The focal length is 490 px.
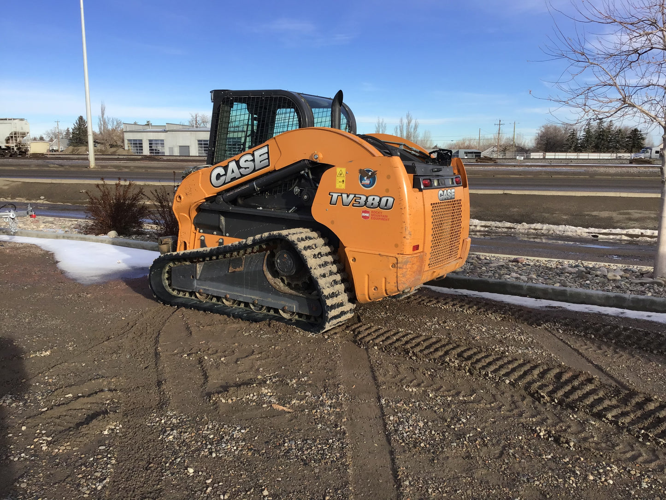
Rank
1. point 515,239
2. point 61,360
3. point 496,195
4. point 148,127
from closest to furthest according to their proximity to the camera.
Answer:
point 61,360
point 515,239
point 496,195
point 148,127

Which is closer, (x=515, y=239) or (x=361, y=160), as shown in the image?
(x=361, y=160)

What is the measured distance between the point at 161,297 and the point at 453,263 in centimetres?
359

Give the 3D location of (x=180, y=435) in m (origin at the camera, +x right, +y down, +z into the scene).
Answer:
(-1.01, 1.23, 3.27)

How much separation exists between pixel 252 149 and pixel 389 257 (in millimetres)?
2068

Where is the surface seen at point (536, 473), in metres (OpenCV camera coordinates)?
(1.21, 1.33, 2.92)

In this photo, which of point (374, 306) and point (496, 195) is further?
point (496, 195)

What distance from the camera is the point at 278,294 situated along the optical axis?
17.4ft

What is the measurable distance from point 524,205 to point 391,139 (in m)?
10.8

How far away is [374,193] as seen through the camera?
15.1 feet

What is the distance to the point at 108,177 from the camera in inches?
945

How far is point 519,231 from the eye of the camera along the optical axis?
12.8 meters

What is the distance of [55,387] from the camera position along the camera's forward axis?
3.93 meters

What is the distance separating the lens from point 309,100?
5.90 m

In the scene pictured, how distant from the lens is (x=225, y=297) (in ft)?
18.8

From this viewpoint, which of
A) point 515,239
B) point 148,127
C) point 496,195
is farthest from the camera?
point 148,127

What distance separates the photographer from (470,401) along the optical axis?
378 cm

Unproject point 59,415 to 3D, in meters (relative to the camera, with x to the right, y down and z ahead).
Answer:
(-1.93, 1.17, 3.49)

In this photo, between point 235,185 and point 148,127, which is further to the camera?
point 148,127

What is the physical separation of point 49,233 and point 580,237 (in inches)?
480

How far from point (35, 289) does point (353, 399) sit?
516 centimetres

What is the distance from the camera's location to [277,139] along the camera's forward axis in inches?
207

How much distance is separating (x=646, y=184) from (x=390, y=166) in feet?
62.8
